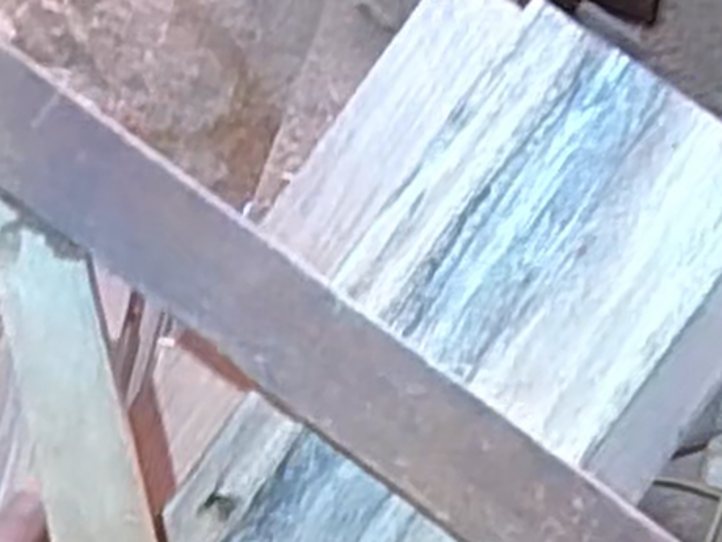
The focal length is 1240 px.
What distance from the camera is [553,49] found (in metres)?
0.408

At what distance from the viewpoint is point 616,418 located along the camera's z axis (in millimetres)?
383

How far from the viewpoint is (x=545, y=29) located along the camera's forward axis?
40.9 centimetres

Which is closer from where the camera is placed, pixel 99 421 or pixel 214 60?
pixel 99 421

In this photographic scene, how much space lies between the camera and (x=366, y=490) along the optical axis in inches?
15.60

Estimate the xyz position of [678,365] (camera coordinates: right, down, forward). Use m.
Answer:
(0.099, 0.029, 0.380)

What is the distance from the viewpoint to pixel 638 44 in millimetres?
1102

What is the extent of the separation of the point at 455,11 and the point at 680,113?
9.6 cm

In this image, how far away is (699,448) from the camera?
3.838 feet

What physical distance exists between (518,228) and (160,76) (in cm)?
94.8

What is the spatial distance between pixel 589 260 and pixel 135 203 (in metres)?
0.147

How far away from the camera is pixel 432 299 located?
15.68 inches

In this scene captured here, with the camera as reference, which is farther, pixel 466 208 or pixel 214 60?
pixel 214 60

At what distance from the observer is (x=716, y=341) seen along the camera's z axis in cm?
38.0

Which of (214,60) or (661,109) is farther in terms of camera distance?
(214,60)

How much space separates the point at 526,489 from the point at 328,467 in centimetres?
6.6

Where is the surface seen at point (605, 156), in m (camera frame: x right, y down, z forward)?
(0.078, -0.036, 0.392)

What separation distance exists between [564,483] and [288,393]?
0.091 metres

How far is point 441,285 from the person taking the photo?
0.398 meters

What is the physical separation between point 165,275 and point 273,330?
0.041 metres

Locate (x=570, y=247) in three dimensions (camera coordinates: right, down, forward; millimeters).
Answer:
(67, -7, 391)
